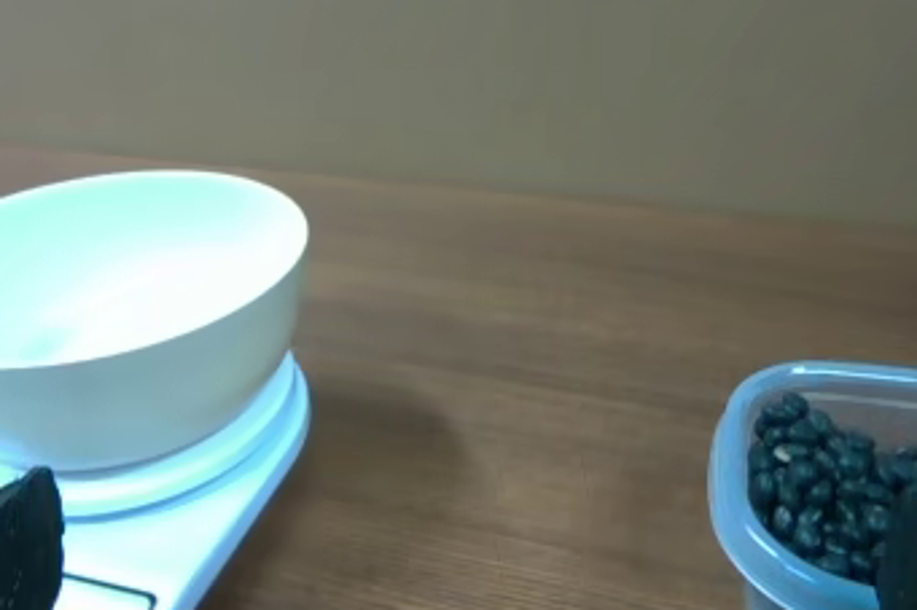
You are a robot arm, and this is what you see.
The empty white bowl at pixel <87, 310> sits 40.4 cm from the camera.
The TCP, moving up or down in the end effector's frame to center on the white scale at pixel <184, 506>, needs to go 16.6 cm down.
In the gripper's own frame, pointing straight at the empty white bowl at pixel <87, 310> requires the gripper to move down.
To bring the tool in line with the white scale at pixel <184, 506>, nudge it left.
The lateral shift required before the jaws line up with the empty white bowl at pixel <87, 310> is 18.7 cm to the left.
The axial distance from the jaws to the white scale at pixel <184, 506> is 17.7 cm.
